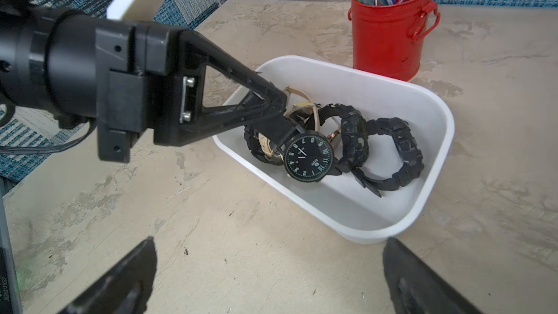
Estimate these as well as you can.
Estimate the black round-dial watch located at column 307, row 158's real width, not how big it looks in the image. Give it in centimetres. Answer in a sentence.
I'd say 4.4 centimetres.
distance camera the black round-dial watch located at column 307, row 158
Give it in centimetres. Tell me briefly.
About 20.2 centimetres.
